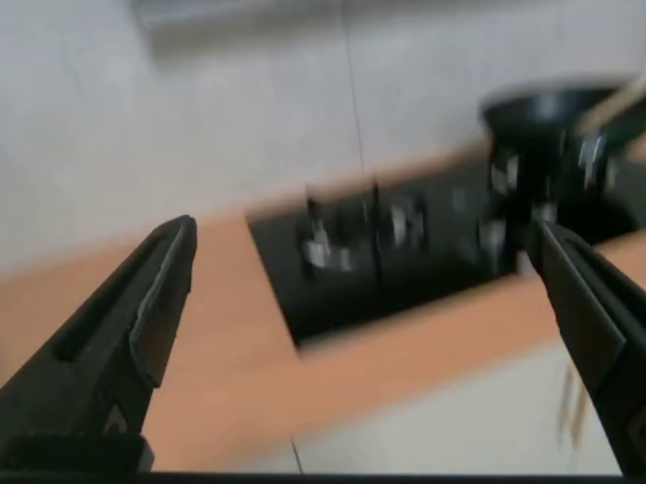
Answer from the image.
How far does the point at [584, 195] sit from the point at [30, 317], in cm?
87.2cm.
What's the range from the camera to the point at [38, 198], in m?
0.822m.
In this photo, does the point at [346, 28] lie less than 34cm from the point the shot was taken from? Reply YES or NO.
NO.
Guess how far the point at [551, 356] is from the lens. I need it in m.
0.476m.
